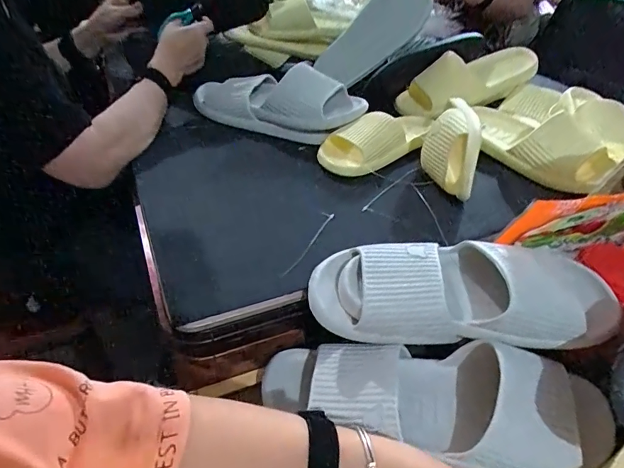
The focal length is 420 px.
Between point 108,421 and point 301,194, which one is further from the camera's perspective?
point 301,194

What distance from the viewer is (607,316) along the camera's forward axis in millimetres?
389

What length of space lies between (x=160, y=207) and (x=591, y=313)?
1.718 ft

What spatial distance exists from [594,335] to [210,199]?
47.0 cm

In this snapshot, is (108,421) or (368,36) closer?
(108,421)

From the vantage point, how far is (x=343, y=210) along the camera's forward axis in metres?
0.551

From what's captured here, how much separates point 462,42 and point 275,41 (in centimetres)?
37.3

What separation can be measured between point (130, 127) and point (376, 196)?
0.375m

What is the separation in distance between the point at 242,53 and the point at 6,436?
804mm

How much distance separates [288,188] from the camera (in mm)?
590

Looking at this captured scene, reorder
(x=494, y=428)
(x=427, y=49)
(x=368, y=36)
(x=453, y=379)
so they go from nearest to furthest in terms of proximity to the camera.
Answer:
(x=494, y=428) → (x=453, y=379) → (x=427, y=49) → (x=368, y=36)

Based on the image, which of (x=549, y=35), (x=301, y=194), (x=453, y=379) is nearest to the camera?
(x=453, y=379)

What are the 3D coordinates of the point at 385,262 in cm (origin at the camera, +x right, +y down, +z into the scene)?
(7.5, 2.9, 42.5)

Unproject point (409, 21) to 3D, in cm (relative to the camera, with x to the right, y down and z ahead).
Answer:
(20.4, -44.5, 87.6)

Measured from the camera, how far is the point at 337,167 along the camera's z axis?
616 millimetres

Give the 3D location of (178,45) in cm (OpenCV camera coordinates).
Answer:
(-23.8, -33.7, 74.5)

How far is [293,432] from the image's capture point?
27.5 cm

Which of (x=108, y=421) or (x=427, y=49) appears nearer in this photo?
(x=108, y=421)

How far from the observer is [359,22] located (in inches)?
32.61

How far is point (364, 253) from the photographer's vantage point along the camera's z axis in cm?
43.2

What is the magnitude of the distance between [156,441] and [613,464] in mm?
358

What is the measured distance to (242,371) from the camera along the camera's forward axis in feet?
1.555

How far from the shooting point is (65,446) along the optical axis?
0.219 metres
